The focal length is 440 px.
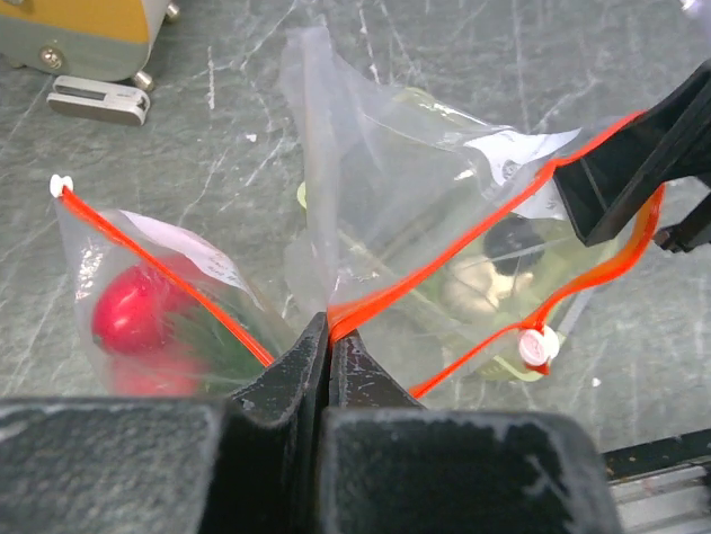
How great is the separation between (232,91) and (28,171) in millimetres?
253

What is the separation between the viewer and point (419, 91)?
0.608 metres

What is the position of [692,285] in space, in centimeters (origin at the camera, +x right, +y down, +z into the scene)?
(43.9, 2.4, 57.0)

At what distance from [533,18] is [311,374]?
80.6 centimetres

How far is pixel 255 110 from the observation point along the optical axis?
0.565 meters

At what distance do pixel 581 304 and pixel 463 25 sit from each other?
1.575 feet

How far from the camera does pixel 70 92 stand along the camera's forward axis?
50.6cm

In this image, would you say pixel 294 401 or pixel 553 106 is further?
pixel 553 106

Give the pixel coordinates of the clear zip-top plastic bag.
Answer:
(423, 211)

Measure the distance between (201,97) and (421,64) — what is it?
0.312m

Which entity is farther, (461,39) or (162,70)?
(461,39)

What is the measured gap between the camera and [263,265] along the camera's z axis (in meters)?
0.492

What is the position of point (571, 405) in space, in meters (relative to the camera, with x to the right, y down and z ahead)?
(0.241, 0.154, 0.487)

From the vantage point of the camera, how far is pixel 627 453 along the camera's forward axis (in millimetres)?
480

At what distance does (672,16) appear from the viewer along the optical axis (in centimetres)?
76.7

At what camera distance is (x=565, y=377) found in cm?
49.7

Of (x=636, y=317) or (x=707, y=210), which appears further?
(x=636, y=317)

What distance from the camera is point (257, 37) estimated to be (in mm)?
609
